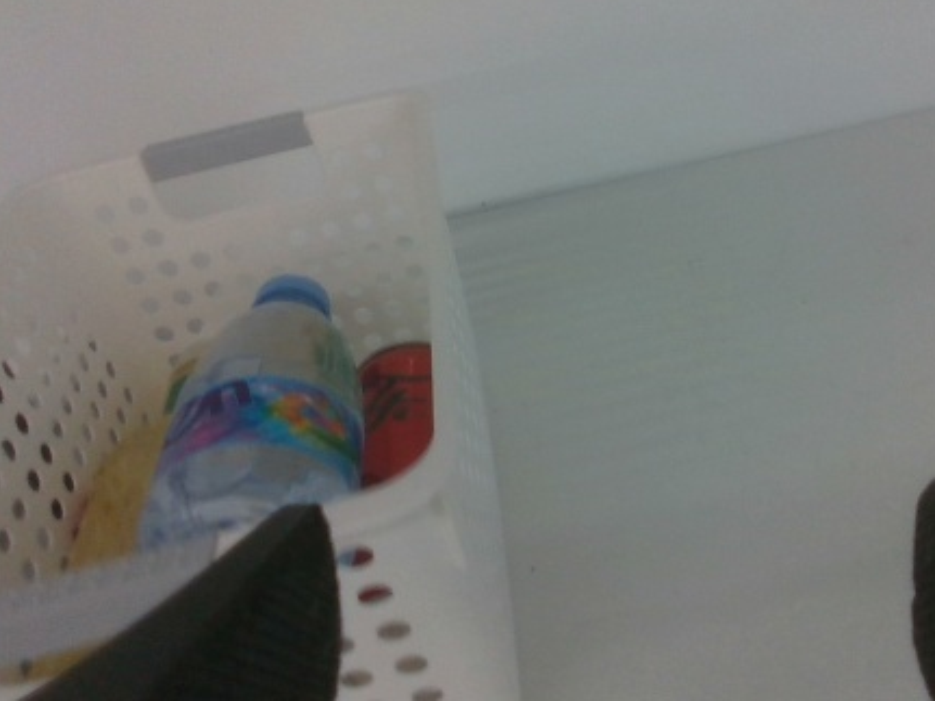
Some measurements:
Lining my fingers up with the red can at <400, 402> takes a sideways move of 8.8 centimetres to the left.
To line the gripper up with the yellowish bottle at <113, 506>, it needs to move 20.8 centimetres to the left.
In the pointing direction, the distance still to close between the jaws and the red can at <400, 402> is 27.2 centimetres.
